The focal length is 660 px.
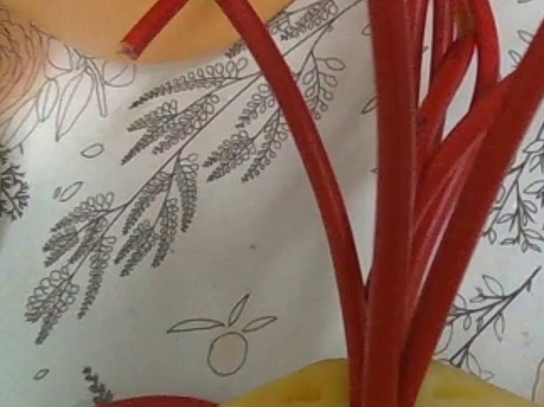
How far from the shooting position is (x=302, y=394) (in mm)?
83

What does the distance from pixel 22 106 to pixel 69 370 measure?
0.216 ft

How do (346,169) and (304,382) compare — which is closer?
(304,382)

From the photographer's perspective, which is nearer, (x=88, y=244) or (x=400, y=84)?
(x=400, y=84)

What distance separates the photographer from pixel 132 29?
0.123 m

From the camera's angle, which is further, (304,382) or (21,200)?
(21,200)

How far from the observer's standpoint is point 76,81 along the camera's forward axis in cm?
16.5

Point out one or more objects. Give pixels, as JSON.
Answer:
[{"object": "red cables", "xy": [388, 86]}]

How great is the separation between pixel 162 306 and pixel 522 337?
0.071 m

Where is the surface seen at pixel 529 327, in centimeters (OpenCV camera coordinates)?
(4.6, 2.2, 11.4)

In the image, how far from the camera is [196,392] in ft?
0.433

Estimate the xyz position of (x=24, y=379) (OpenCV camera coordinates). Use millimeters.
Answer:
(-50, 36, 146)

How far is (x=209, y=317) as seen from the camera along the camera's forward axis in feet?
0.445

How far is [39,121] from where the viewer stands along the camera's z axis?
0.165 meters

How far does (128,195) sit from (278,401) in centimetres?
8.0

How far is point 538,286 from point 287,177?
55 millimetres

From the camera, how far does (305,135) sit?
8.2cm

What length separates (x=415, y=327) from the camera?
0.212 ft
